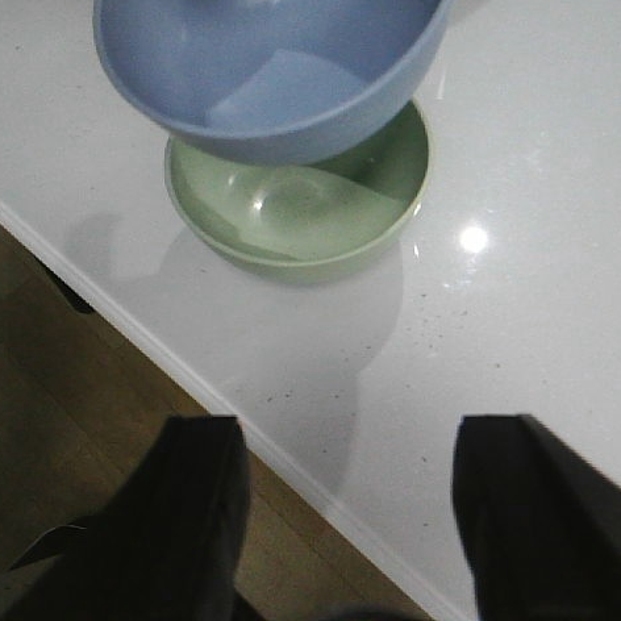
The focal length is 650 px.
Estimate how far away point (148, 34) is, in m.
0.272
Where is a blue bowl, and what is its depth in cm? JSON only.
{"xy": [258, 75], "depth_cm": 29.7}
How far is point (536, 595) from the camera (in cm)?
7.3
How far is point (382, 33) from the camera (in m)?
0.280
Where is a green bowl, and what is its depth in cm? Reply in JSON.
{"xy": [315, 223], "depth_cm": 35.8}
